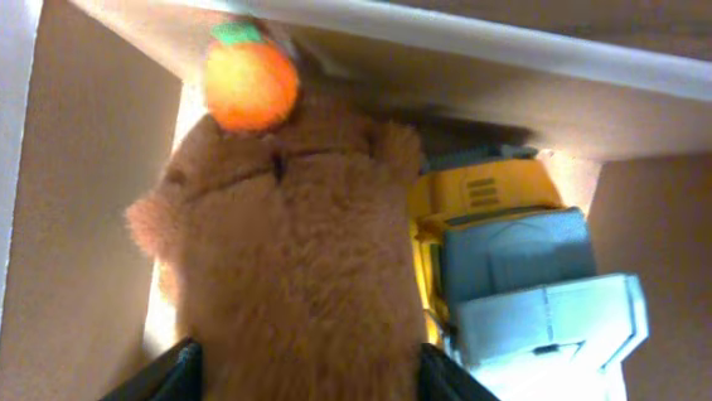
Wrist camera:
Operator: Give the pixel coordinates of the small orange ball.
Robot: 251,83
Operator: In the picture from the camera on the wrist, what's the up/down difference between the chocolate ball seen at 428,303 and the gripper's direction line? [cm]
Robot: no chocolate ball in view
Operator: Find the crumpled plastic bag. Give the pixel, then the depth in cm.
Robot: crumpled plastic bag not visible
